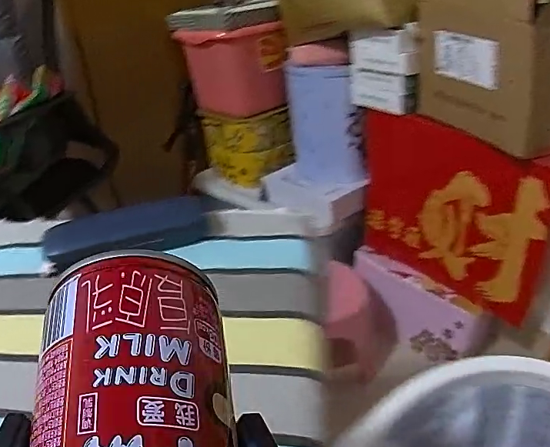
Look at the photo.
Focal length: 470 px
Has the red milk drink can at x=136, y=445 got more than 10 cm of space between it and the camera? No.
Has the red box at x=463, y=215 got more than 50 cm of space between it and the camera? Yes.
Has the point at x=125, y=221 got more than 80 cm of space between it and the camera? No.
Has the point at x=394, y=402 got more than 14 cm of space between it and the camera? Yes.
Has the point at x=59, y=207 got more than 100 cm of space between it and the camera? No.
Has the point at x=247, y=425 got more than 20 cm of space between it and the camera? No.
